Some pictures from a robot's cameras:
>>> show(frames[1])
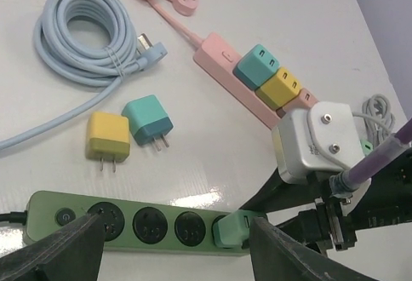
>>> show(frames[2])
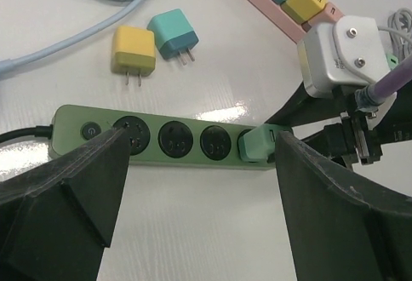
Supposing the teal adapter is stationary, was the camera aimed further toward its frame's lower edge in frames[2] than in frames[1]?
Yes.
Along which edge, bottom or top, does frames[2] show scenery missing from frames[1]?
Bottom.
